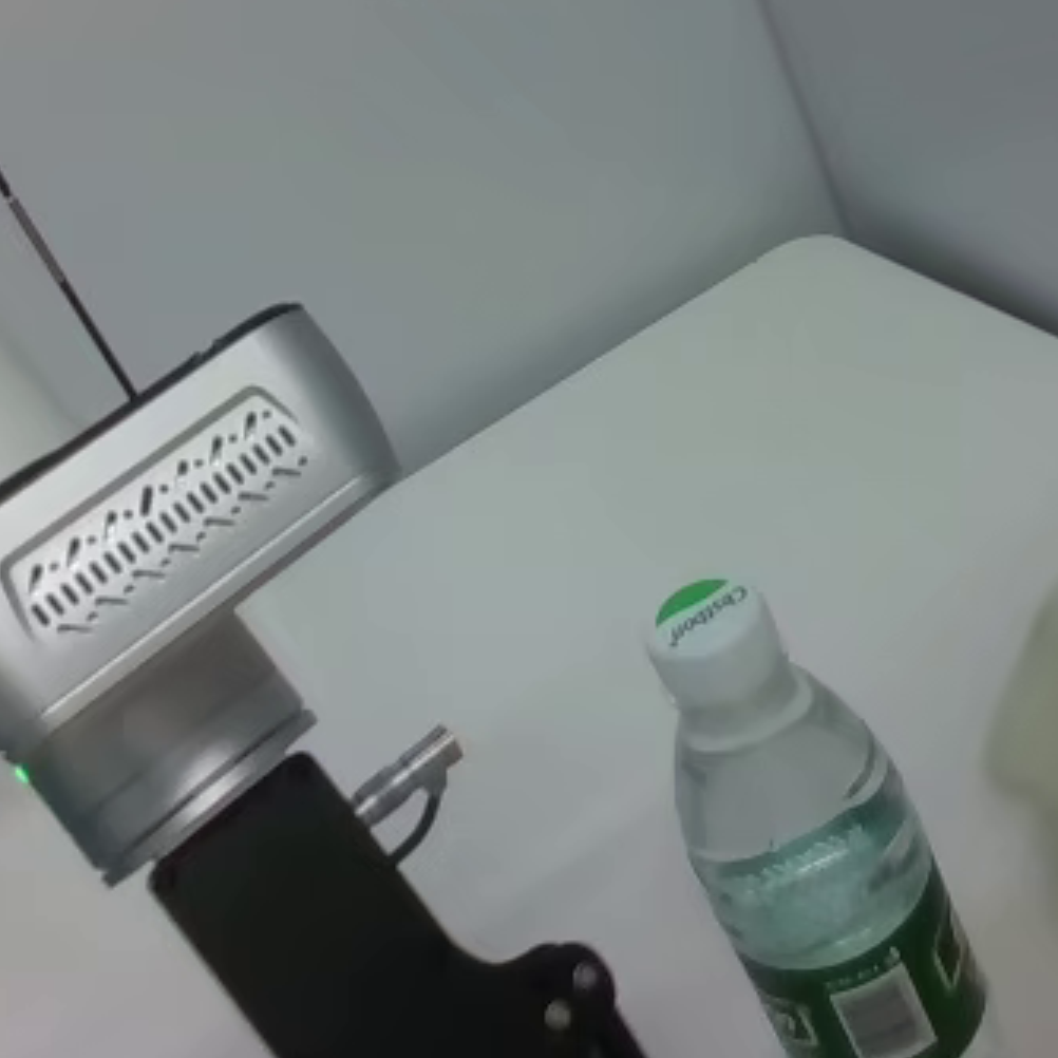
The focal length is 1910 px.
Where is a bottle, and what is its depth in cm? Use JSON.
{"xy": [809, 860], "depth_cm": 48.4}
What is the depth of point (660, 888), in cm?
65.0
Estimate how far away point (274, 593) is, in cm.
90.0
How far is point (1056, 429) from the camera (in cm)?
77.8
